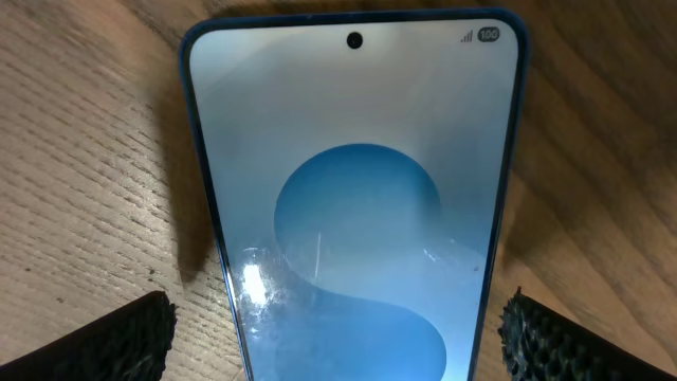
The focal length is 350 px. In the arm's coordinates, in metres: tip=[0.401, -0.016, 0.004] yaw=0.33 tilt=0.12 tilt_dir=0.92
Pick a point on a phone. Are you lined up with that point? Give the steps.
Phone: pixel (354, 191)
Going straight down, the gripper lands at: (335, 297)
Error right in the image ≈ 0.004 m
Error up in the image ≈ 0.034 m
Image right, in the arm's axes = (cos(yaw), sin(yaw)) = (cos(0.33), sin(0.33)) = (0.946, 0.324)
Image up, in the arm's axes = (-sin(yaw), cos(yaw)) = (-0.324, 0.946)
Move = error right × image right + error up × image up = 0.004 × (0.946, 0.324) + 0.034 × (-0.324, 0.946) = (-0.007, 0.033) m
New position = tip + move = (0.401, -0.016) + (-0.007, 0.033) = (0.394, 0.017) m
Distance to move = √((-0.007)² + 0.033²) = 0.034 m
Lined up (within 0.02 m)? 0.034 ≥ 0.02, so no
